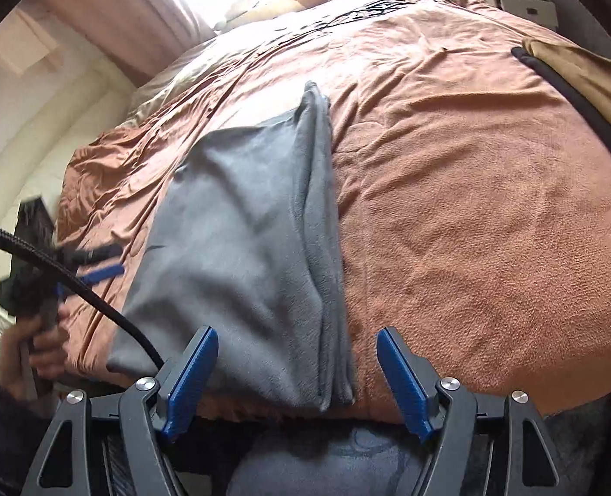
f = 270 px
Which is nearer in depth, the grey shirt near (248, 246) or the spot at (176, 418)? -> The spot at (176, 418).
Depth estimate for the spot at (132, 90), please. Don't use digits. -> One hundred thirty-two centimetres.
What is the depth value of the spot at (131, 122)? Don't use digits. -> One hundred one centimetres.
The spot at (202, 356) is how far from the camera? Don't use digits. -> Ten centimetres.
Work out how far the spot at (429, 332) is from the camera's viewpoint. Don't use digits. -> Seventeen centimetres.
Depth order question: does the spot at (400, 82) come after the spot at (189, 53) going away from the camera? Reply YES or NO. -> NO.
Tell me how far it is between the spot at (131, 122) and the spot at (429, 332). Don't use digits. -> One hundred forty-one centimetres.
